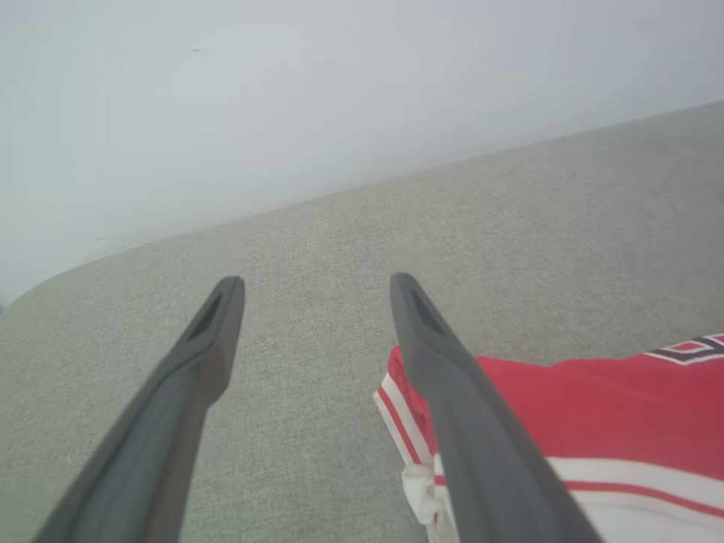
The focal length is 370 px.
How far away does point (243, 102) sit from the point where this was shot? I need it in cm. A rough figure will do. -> 51 centimetres
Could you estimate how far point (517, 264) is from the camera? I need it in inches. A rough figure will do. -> 11 inches
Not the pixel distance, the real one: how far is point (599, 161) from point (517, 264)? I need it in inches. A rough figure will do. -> 8 inches
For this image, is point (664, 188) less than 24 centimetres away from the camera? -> no
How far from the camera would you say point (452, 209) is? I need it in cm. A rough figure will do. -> 36 centimetres
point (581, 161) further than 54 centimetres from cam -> no
